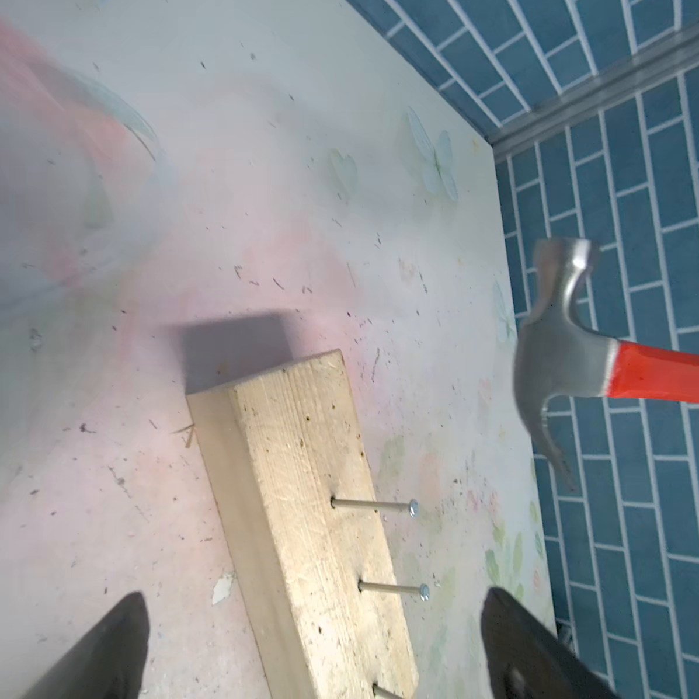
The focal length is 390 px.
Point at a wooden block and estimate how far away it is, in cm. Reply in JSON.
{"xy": [282, 447], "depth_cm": 18.7}
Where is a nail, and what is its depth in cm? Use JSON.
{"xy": [364, 586], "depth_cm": 21.5}
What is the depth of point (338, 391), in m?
0.219
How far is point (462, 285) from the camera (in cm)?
46.1
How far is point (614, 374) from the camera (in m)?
0.163
